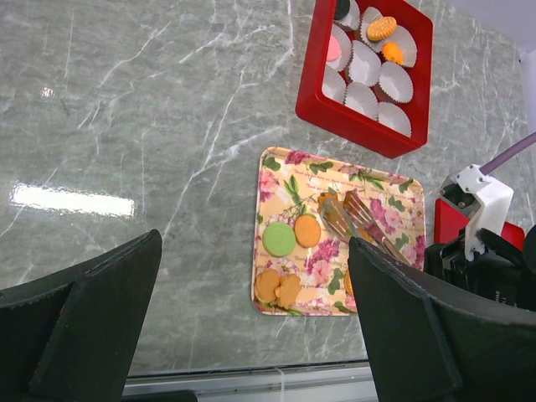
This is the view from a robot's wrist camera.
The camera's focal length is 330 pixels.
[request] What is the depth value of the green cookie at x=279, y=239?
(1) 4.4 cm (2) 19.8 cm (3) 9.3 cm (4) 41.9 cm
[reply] 4
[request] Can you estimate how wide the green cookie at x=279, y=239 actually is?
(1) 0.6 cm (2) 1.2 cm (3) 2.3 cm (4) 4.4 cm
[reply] 4
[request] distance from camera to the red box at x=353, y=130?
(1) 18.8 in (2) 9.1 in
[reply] 1
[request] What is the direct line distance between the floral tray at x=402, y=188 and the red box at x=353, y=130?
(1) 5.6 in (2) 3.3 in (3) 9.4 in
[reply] 1
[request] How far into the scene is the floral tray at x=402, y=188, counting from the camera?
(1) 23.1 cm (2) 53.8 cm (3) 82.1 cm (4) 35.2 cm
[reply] 2
